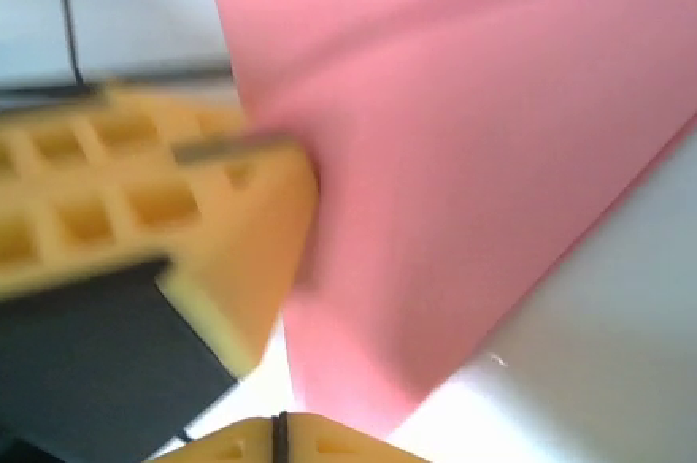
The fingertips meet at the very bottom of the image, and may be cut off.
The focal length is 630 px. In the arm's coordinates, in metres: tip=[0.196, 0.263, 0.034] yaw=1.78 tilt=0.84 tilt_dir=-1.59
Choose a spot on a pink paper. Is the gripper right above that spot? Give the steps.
Pink paper: pixel (485, 21)
Going straight down, the gripper lands at: (410, 371)
Gap right in the picture ≈ 0.011 m
Gap up in the picture ≈ 0.060 m
Picture right, in the arm's axes = (cos(yaw), sin(yaw)) = (cos(1.78), sin(1.78)) = (-0.208, 0.978)
Picture up, in the arm's axes = (-sin(yaw), cos(yaw)) = (-0.978, -0.208)
Move = gap right × picture right + gap up × picture up = 0.011 × (-0.208, 0.978) + 0.060 × (-0.978, -0.208) = (-0.061, -0.002) m
New position = tip + move = (0.196, 0.263) + (-0.061, -0.002) = (0.135, 0.261) m
Distance to move = √((-0.061)² + (-0.002)²) = 0.061 m
Lined up (within 0.02 m)? 0.061 ≥ 0.02, so no
